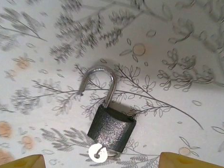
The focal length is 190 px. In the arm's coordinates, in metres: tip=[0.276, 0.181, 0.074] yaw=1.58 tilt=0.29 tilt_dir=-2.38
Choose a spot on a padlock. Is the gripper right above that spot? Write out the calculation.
Padlock: at (111, 128)
Going straight down, the gripper lands at: (114, 123)
Gap right in the image ≈ -0.002 m
Gap up in the image ≈ -0.005 m
Image right, in the arm's axes = (cos(yaw), sin(yaw)) = (cos(1.58), sin(1.58)) = (-0.009, 1.000)
Image up, in the arm's axes = (-sin(yaw), cos(yaw)) = (-1.000, -0.009)
Move = gap right × image right + gap up × image up = -0.002 × (-0.009, 1.000) + (-0.005) × (-1.000, -0.009) = (0.005, -0.002) m
New position = tip + move = (0.276, 0.181) + (0.005, -0.002) = (0.281, 0.179) m
Length of the move = √(0.005² + (-0.002)²) = 0.005 m
Lined up (within 0.02 m)? 0.005 < 0.02, so yes
